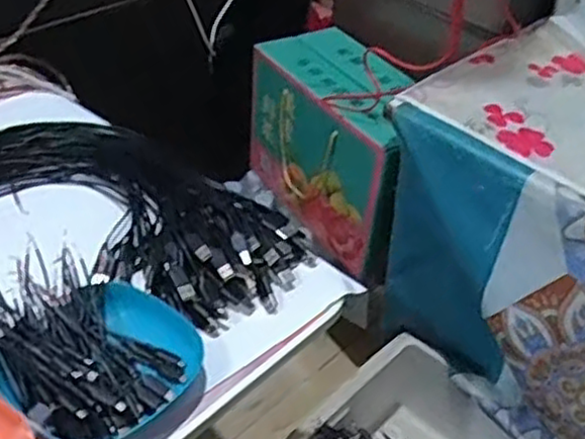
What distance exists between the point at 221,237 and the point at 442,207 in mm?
358

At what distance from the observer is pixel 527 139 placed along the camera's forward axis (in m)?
0.86

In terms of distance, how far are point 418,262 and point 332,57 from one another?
35.2 cm

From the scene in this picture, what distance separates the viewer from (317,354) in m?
1.25

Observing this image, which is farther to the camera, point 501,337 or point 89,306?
point 501,337

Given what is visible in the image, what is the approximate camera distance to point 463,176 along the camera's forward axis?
0.86 meters

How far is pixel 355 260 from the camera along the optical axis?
3.571 feet

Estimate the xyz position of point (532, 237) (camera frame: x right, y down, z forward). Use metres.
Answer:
(0.271, 0.020, 0.820)

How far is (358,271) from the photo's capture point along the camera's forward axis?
1.08m

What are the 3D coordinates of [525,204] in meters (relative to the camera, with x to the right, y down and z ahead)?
(0.260, -0.016, 0.809)

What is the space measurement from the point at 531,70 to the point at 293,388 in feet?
2.02

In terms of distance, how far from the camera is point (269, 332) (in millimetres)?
623

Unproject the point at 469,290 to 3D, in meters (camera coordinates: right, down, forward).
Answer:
(0.231, 0.093, 0.949)

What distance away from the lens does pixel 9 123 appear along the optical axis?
32.30 inches

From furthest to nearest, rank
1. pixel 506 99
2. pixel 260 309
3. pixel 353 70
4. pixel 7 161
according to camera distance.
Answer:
pixel 353 70 > pixel 506 99 > pixel 7 161 > pixel 260 309

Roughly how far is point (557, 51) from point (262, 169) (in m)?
0.50

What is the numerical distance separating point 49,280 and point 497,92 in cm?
62.6

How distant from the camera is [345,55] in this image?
112.4 centimetres

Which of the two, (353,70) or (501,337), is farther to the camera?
(353,70)

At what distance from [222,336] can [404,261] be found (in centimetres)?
45.6

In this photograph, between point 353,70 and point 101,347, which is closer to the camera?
point 101,347

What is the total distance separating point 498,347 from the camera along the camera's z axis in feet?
3.10

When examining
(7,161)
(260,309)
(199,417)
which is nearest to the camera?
(199,417)
